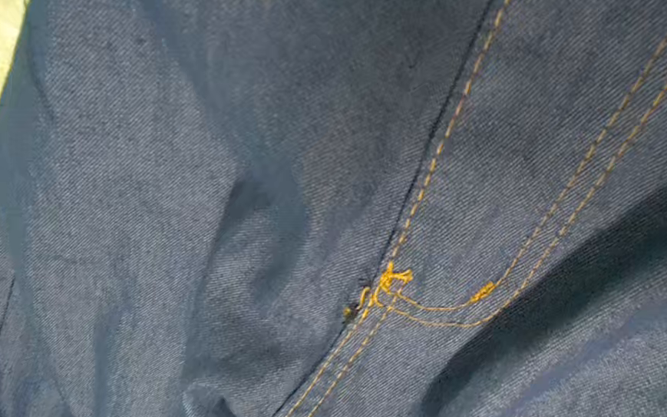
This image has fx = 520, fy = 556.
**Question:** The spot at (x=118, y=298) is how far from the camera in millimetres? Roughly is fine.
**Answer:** 276 mm

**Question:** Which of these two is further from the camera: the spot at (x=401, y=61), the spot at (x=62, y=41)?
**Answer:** the spot at (x=62, y=41)

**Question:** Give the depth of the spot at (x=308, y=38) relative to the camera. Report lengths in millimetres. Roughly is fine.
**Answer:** 145 mm

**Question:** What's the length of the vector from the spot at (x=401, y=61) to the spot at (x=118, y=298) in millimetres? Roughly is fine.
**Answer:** 193 mm

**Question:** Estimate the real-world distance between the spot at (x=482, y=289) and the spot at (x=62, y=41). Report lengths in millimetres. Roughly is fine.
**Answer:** 156 mm

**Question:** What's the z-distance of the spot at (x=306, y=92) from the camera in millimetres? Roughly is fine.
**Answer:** 152 mm

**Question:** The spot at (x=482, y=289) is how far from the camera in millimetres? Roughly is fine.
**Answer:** 153 mm

